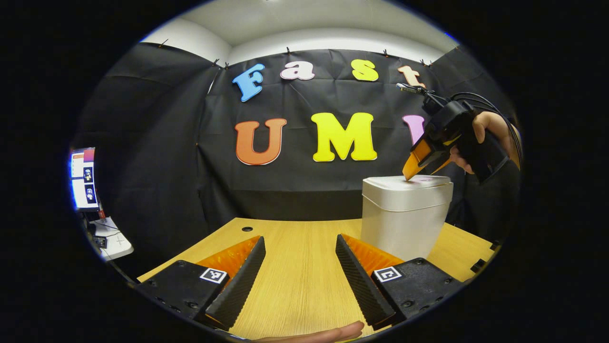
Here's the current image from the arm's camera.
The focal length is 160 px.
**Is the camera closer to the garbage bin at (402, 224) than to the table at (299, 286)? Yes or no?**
yes

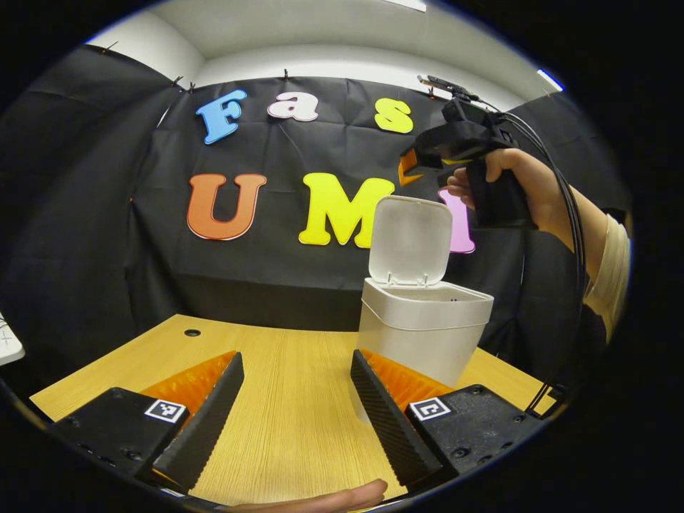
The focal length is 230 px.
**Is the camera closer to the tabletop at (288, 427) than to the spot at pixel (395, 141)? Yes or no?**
yes

